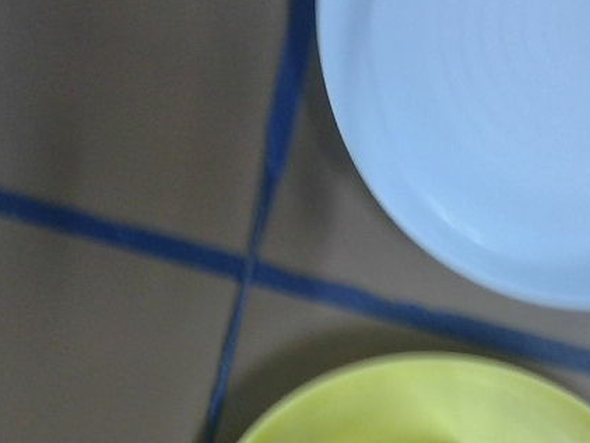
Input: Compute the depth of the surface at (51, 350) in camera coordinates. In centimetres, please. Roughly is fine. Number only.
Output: 28
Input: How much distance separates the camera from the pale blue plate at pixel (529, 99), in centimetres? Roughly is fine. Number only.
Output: 24
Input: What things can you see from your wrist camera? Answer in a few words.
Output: Pale blue plate, yellow-green round dish, cloth with blue lines.
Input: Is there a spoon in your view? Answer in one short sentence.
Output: No, there is no spoon in view.
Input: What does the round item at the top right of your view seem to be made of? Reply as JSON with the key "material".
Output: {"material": "plastic"}
